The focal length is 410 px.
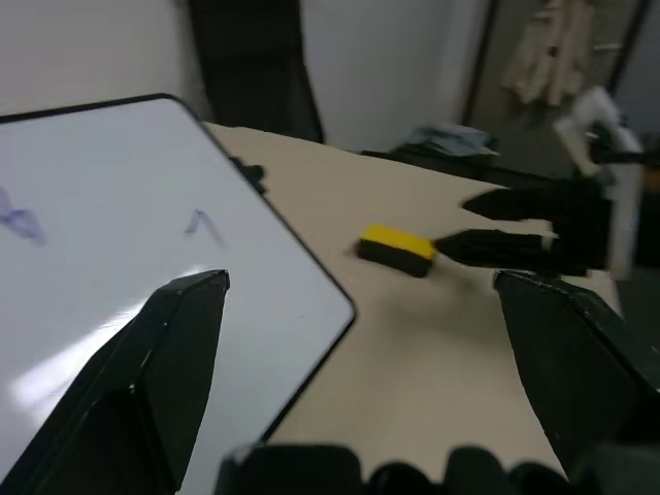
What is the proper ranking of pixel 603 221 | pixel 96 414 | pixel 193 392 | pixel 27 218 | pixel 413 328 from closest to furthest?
pixel 96 414 → pixel 193 392 → pixel 27 218 → pixel 603 221 → pixel 413 328

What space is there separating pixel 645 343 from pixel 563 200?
0.742 feet

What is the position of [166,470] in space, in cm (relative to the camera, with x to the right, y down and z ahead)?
(-2.6, 3.6, 6.6)

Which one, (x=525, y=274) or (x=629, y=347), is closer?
(x=629, y=347)

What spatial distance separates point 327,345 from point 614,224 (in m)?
0.18

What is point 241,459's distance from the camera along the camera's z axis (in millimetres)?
52

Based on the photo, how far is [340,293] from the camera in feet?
0.90

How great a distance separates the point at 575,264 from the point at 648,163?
0.242 feet

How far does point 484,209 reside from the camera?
32.4 centimetres

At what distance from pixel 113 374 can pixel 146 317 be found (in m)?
0.01

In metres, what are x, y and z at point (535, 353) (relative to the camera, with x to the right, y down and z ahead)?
(0.043, 0.021, 0.084)

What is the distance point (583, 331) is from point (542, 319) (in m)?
0.01

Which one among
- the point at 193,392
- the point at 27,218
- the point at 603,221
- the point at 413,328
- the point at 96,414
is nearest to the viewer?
the point at 96,414

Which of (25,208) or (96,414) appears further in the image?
(25,208)

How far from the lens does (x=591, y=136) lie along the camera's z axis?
9.08 inches

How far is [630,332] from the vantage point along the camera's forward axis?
2.63 inches

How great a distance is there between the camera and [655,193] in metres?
0.23

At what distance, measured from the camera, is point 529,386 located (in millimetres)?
87

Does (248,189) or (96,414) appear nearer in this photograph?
(96,414)

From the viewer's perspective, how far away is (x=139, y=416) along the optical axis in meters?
0.06

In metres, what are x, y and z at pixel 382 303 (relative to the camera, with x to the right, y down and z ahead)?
(0.045, 0.045, 0.345)

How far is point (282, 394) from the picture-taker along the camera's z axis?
0.21m

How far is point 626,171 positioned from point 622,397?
0.21 meters
